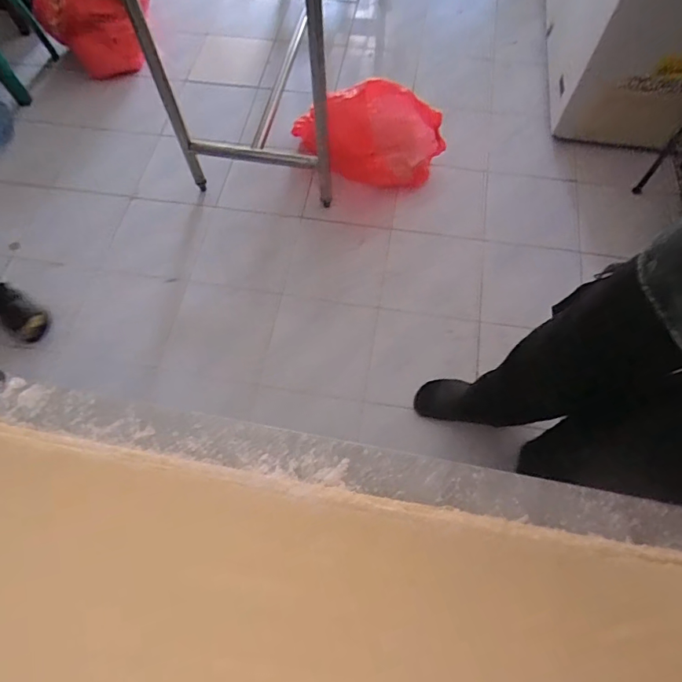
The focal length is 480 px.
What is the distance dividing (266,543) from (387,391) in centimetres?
91.8

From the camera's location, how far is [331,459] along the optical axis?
1.586 feet

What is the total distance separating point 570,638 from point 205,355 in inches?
46.58

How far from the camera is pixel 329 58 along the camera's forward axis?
212.3cm

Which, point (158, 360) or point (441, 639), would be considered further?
point (158, 360)

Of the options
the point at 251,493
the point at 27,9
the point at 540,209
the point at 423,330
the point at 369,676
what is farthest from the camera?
the point at 27,9

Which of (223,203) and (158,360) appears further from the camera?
(223,203)

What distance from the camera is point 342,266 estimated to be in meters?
1.527

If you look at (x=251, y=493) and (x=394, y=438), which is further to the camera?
(x=394, y=438)

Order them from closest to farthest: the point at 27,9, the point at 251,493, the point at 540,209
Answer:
the point at 251,493 < the point at 540,209 < the point at 27,9

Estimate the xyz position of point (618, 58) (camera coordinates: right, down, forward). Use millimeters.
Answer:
(831, -846, 1431)

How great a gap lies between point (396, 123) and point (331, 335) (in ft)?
2.511

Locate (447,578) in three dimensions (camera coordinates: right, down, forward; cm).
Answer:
(9.5, 21.1, 42.4)

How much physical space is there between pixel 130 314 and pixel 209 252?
0.309m

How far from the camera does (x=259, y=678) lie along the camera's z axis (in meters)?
0.391

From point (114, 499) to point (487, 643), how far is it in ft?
1.176

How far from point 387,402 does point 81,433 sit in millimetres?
909

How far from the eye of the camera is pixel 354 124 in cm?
152.2

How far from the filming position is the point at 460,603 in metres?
0.417

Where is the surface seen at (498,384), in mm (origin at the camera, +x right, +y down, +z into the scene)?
(409, 113, 1241)

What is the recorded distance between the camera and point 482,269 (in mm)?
1527

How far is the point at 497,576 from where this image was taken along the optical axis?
423mm

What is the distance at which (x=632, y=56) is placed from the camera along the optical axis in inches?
56.19
